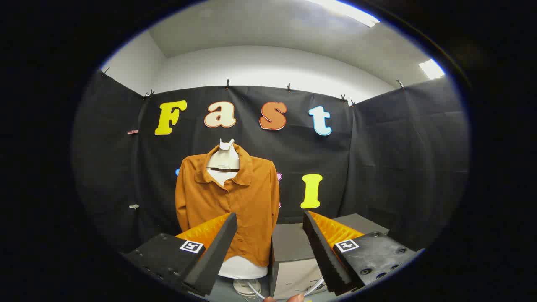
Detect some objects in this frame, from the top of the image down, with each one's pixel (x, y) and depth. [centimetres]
1. yellow letter: [170, 111], 79.3 cm
2. yellow letter: [225, 118], 89.6 cm
3. black curtain: [296, 151], 99.2 cm
4. yellow letter: [312, 181], 99.4 cm
5. orange button-up shirt: [252, 194], 50.1 cm

